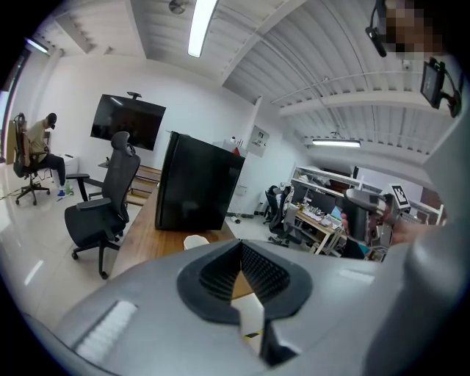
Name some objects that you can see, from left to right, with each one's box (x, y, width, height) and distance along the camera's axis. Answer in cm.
- wooden desk: [110, 189, 143, 109], 36.1 cm
- black office chair: [263, 186, 15, 38], 259.4 cm
- black office chair: [269, 186, 34, 61], 164.8 cm
- wooden desk: [296, 211, 39, 43], 140.0 cm
- black computer monitor: [309, 191, 27, 23], 202.9 cm

